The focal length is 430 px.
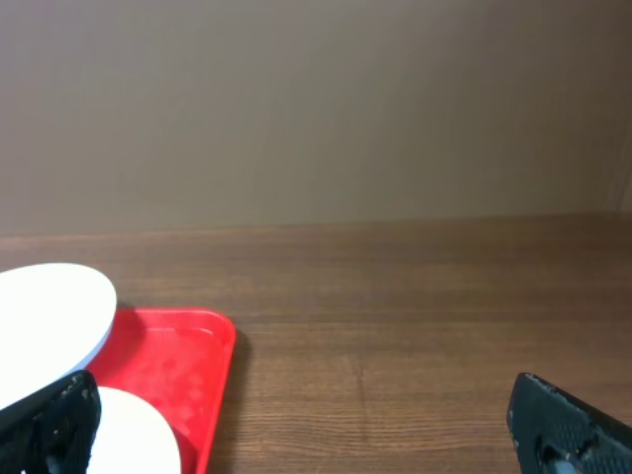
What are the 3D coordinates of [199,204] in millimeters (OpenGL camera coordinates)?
(-168, 46, -610)

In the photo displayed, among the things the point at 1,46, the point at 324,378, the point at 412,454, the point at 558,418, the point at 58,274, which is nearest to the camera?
the point at 558,418

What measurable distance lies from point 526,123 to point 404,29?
0.702ft

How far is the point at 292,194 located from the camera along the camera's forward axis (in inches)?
24.12

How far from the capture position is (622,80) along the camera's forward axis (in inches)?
22.54

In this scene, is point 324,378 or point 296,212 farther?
point 296,212

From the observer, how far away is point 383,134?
0.584 m

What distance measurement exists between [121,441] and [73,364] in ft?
0.294

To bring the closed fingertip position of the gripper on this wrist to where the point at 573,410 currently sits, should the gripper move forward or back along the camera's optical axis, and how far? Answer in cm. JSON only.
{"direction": "back", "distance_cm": 1.9}

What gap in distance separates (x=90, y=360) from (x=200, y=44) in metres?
0.380

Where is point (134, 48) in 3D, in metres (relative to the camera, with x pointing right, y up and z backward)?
(-0.222, 0.231, -0.513)

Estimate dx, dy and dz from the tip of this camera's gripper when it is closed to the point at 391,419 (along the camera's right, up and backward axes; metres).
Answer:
(0.058, -0.098, -0.217)

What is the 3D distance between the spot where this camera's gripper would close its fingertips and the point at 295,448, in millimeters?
224

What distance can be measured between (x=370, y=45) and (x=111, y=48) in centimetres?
31.9

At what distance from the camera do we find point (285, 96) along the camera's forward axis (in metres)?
0.552

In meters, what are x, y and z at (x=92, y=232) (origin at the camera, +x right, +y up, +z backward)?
(-0.326, 0.007, -0.612)

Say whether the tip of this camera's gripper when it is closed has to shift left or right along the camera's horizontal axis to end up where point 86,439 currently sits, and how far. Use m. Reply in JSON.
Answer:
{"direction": "left", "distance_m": 0.046}

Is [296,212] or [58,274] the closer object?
[58,274]

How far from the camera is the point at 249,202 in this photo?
61.3 centimetres

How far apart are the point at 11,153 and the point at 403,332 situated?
554 mm

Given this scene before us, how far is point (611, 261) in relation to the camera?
516 millimetres

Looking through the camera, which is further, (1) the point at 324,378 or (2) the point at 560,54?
(2) the point at 560,54

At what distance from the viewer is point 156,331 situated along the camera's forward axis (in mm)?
393

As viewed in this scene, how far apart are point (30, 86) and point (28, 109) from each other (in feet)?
0.103

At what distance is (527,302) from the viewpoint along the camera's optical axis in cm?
44.3

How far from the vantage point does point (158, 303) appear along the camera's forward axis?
1.474 feet

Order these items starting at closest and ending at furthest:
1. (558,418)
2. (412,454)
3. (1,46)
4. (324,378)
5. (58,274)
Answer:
(558,418), (412,454), (324,378), (58,274), (1,46)
